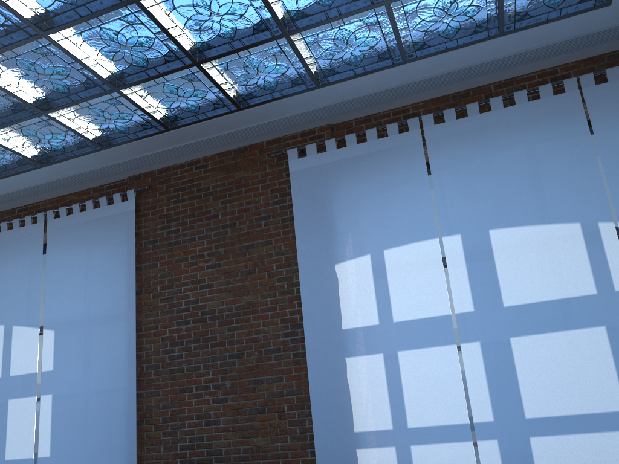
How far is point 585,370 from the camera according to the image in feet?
13.3

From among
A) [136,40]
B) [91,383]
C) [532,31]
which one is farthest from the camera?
[91,383]

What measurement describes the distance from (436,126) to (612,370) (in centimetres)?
247

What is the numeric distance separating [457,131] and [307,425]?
2945 millimetres

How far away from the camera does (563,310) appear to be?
4184 mm

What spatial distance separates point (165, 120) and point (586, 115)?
385 cm

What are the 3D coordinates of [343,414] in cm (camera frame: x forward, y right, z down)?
(458, 29, 137)

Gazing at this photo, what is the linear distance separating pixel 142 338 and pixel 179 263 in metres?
0.85

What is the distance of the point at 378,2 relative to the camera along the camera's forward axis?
3797mm

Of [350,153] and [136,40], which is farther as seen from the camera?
[350,153]

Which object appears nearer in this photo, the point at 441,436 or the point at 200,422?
the point at 441,436

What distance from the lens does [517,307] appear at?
4.30m

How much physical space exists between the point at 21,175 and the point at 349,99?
3637 mm

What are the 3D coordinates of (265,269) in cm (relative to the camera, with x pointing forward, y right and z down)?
(523, -43, 15)

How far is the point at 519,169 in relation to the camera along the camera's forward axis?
455cm

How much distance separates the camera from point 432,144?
486 cm

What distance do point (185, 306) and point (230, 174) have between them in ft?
4.75

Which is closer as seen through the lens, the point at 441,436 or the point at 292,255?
the point at 441,436

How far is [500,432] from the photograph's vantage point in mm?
4140

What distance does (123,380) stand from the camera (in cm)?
540

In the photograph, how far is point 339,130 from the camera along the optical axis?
5.34 m

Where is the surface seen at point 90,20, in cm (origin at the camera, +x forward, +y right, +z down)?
(371, -151, -161)

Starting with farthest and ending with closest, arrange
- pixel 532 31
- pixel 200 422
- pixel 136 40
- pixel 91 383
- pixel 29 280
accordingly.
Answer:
1. pixel 29 280
2. pixel 91 383
3. pixel 200 422
4. pixel 532 31
5. pixel 136 40
